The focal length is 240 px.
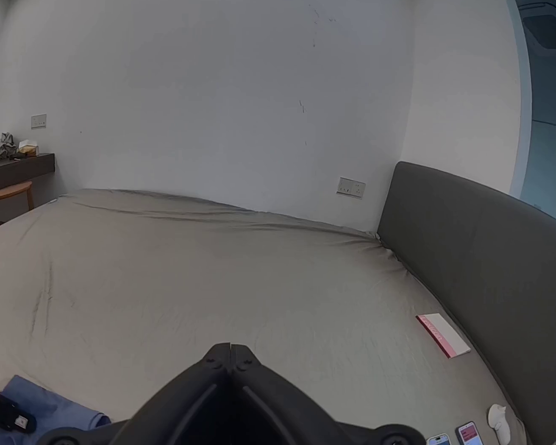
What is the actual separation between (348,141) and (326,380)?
1.279 metres

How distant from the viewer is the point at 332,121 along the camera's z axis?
1.328m

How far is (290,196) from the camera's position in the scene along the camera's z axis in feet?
4.752

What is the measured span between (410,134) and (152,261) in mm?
1556

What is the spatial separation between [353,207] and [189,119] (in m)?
1.117

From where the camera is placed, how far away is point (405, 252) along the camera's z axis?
1.190 m

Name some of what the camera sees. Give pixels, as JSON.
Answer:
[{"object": "pink-edged card", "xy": [443, 335]}, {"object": "dark headboard", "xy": [490, 272]}, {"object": "wooden chair", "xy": [2, 194]}]

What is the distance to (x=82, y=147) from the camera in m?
1.170

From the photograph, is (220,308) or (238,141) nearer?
(220,308)

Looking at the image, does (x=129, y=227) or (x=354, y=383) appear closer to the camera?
(x=354, y=383)

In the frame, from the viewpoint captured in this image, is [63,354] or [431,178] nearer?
[63,354]

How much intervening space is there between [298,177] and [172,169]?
743 mm

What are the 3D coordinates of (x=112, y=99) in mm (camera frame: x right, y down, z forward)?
(-955, -787, 1110)

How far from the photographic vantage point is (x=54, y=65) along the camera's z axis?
36.28 inches

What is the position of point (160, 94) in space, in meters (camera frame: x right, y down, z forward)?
(-0.634, -0.758, 1.157)

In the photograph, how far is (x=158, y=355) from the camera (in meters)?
0.383

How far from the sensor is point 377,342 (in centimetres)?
58.3

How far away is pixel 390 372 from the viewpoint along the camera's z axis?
0.482 metres
